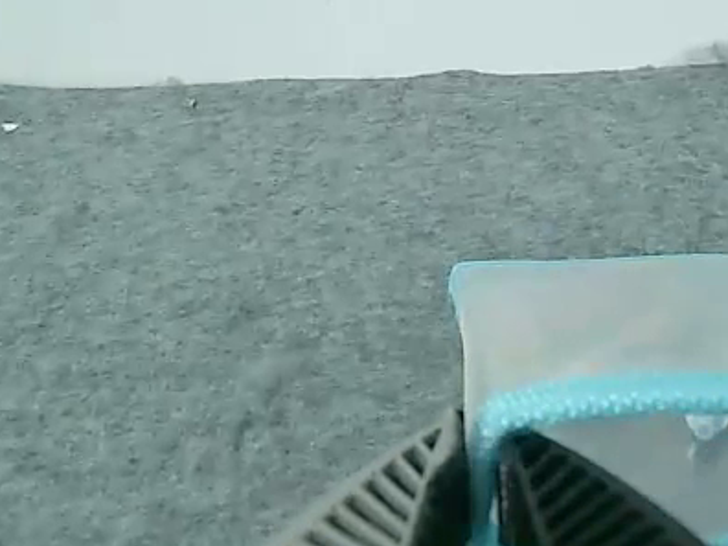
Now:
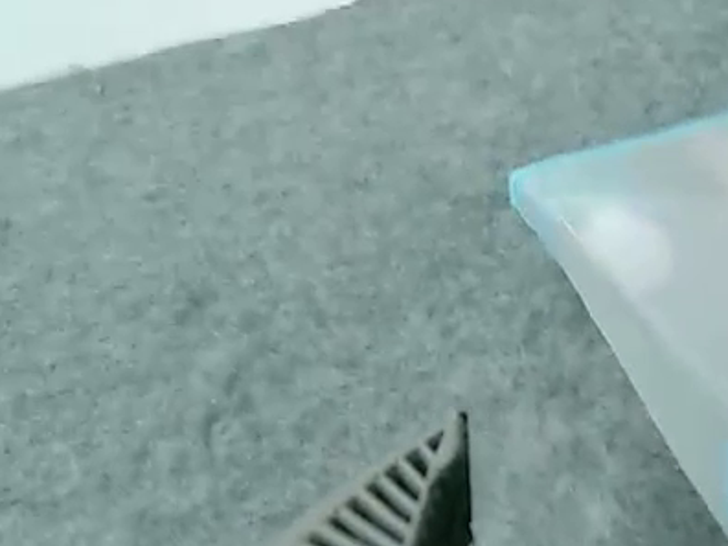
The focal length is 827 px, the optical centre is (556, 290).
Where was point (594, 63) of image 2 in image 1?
[659, 169]
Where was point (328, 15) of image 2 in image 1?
[418, 79]
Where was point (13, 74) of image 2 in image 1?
[114, 74]
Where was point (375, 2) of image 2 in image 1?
[464, 77]
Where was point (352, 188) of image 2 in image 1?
[415, 238]
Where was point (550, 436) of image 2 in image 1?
hidden
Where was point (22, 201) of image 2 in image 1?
[101, 190]
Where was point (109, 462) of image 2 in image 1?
[137, 447]
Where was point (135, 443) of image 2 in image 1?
[166, 435]
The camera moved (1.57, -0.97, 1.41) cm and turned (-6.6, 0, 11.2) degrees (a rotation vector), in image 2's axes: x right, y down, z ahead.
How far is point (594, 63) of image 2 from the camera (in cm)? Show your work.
In image 1: (659, 169)
Lens distortion: small
Corrected for the turn = (659, 169) rotated by (6.6, 0, -11.2) degrees = (626, 52)
Shift in x = 626 - 594 = 32 px
Pixels from centre = 626 - 556 = 70 px
Depth = (focal length * move right - pixels from centre * move ahead) / shift = (827 * 1.57 - 70 * 1.41) / 32 = (1298.39 - 98.7) / 32 = 1199.69 / 32 = 37.5 cm
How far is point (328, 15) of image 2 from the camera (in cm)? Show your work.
In image 1: (418, 79)
Lens distortion: small
Corrected for the turn = (418, 79) rotated by (6.6, 0, -11.2) degrees = (364, 7)
Shift in x = 364 - 328 = 36 px
Pixels from centre = 364 - 556 = -192 px
Depth = (focal length * move right - pixels from centre * move ahead) / shift = (827 * 1.57 - (-192) * 1.41) / 36 = (1298.39 - (-270.72)) / 36 = 1569.11 / 36 = 43.6 cm
